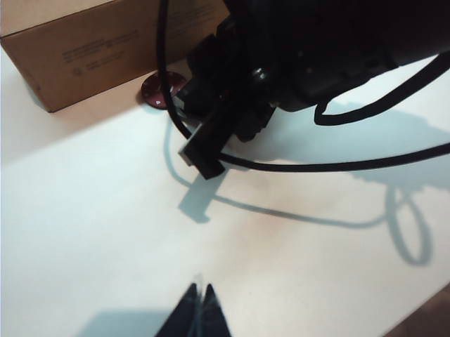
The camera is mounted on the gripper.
Prompt: to reach the cardboard box located at (74, 49) do the jaws go right?
Response: No

Prompt: The distance from the gripper fingertips to the red chip located at (150, 90) is what? Tell me briefly.
Response: The gap is 7.8 in.

Prompt: Tool tip moves 3 in along its heading. Still short of the cardboard box located at (74, 49) afterwards?
Response: Yes

Prompt: Teleop check: in the wrist view, should I jog up or down to line up with the cardboard box located at (74, 49), and how far? Tell me briefly.
Response: The cardboard box located at (74, 49) is 1.8 in up.

